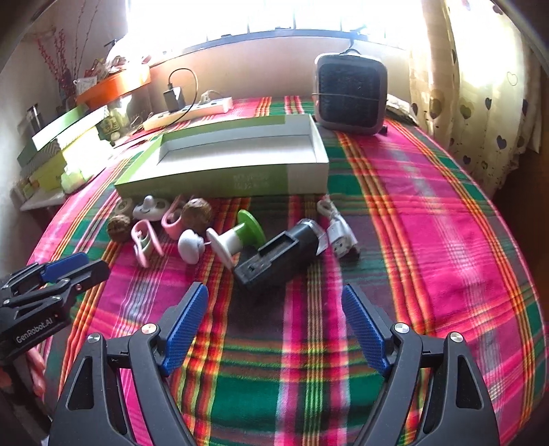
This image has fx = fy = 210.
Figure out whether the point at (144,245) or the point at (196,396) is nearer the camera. point at (196,396)
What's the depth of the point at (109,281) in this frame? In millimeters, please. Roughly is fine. 151
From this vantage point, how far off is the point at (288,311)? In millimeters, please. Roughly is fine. 128
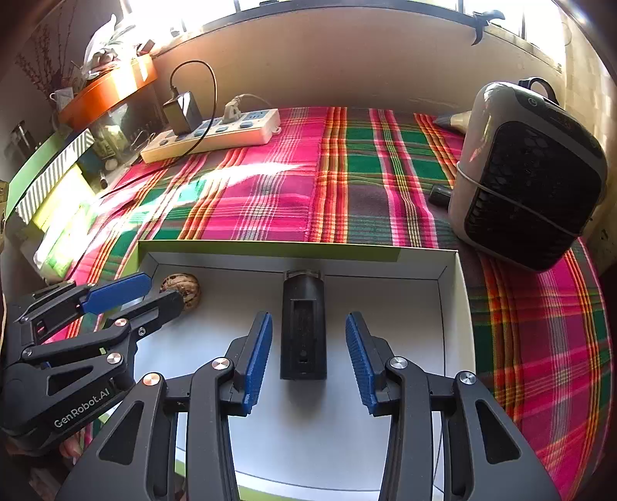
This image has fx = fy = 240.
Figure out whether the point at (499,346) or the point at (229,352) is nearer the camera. point at (229,352)
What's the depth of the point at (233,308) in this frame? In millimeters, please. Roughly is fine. 159
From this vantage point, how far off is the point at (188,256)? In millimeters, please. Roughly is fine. 172
